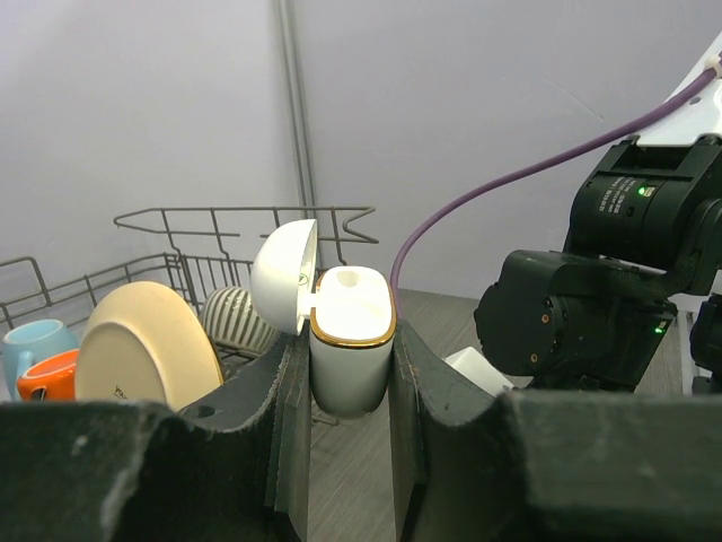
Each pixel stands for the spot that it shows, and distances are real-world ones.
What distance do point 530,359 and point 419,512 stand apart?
17.6 cm

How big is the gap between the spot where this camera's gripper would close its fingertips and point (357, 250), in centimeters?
82.9

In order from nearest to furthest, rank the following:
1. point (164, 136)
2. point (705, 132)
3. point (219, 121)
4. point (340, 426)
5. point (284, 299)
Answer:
1. point (284, 299)
2. point (705, 132)
3. point (340, 426)
4. point (164, 136)
5. point (219, 121)

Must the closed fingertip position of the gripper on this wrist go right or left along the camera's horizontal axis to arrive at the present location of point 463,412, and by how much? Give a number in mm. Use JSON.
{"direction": "right", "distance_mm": 20}

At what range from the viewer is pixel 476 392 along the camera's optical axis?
0.275ft

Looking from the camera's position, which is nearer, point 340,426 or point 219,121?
point 340,426

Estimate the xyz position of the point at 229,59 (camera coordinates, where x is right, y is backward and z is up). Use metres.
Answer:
(-0.244, -0.811, 0.395)

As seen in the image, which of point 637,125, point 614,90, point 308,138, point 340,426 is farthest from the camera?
point 308,138

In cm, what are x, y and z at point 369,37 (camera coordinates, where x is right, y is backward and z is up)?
(1.4, -81.9, 43.8)

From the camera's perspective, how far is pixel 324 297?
12.4 centimetres

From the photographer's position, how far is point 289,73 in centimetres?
92.0

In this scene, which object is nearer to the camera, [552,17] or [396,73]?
[552,17]

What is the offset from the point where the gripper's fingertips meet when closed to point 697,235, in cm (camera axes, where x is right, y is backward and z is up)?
(18.5, -8.7, 3.9)

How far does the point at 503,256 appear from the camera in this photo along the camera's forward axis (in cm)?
79.5

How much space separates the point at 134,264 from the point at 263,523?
732 mm

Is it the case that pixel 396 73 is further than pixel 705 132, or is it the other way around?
pixel 396 73

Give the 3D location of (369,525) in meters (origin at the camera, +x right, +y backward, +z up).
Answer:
(0.006, -0.385, -0.220)

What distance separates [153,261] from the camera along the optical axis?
734 millimetres

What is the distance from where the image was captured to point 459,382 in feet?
0.292

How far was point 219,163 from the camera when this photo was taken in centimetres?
82.0

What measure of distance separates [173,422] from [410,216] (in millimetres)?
857

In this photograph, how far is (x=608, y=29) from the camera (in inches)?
24.43

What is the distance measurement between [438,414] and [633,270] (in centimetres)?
23.8

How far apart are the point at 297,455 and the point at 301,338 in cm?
3.3

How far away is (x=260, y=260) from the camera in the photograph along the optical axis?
110 millimetres

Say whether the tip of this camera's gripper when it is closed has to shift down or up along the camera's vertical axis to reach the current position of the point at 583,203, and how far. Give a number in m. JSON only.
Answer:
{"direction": "up", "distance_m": 0.063}

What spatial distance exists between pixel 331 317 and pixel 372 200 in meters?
0.817
